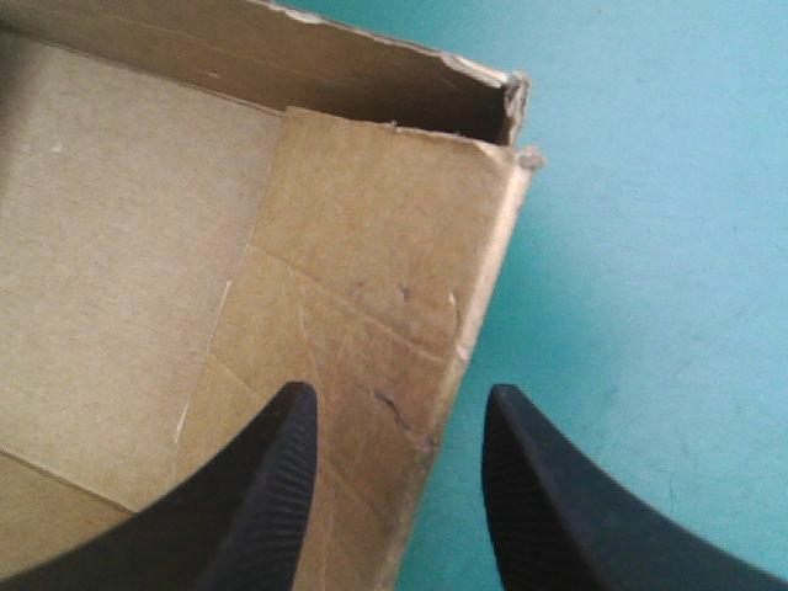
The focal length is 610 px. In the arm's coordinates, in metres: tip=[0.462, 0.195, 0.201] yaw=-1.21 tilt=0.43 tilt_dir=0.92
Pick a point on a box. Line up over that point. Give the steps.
Box: at (259, 196)
Spot straight below the gripper: (463, 354)
Offset right in the image ~ -0.080 m
Offset up in the image ~ 0.058 m
Image right, in the arm's axes = (cos(yaw), sin(yaw)) = (cos(-1.21), sin(-1.21)) = (0.353, -0.936)
Image up, in the arm's axes = (-sin(yaw), cos(yaw)) = (0.936, 0.353)
Move = offset right * image right + offset up * image up = -0.080 * (0.353, -0.936) + 0.058 * (0.936, 0.353) = (0.026, 0.095) m
Target = tip + move = (0.462, 0.195) + (0.026, 0.095) = (0.488, 0.290) m
Distance to move = sqrt(0.026**2 + 0.095**2) = 0.098 m
Lined up before the move (within 0.02 m)? 0.098 >= 0.02, so no
